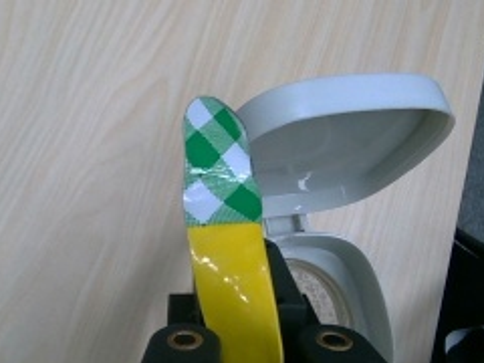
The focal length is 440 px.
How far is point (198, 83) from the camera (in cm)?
31.8
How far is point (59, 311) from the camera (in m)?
0.265
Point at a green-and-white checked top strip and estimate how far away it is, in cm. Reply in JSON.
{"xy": [220, 196], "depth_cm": 9.0}
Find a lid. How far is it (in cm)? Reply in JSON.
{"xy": [343, 130], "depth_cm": 14.6}
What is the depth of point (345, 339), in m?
0.075
